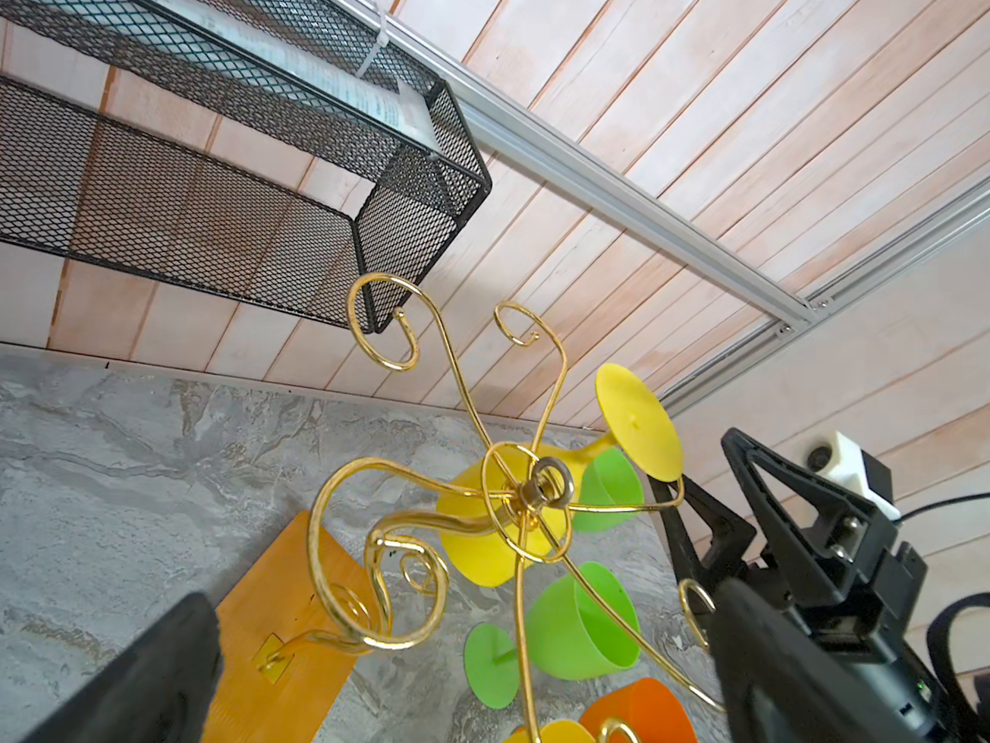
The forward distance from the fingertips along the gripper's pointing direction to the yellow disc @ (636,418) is 187 millimetres.
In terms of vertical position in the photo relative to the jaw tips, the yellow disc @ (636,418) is further up.
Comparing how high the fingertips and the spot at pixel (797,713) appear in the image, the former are higher.
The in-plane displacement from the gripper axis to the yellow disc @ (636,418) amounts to 104 millimetres to the right and 101 millimetres down.
